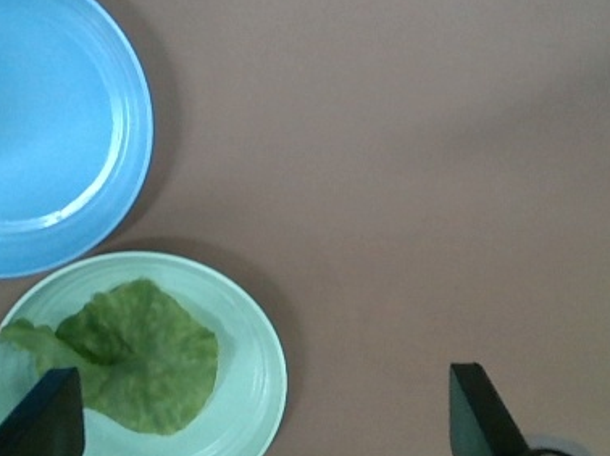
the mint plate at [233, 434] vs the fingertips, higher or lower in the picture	lower
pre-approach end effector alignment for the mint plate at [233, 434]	4.1 cm to the left and 17.7 cm down
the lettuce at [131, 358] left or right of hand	left
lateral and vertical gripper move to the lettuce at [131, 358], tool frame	10.8 cm to the left and 11.4 cm down
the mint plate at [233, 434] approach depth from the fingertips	26.2 cm
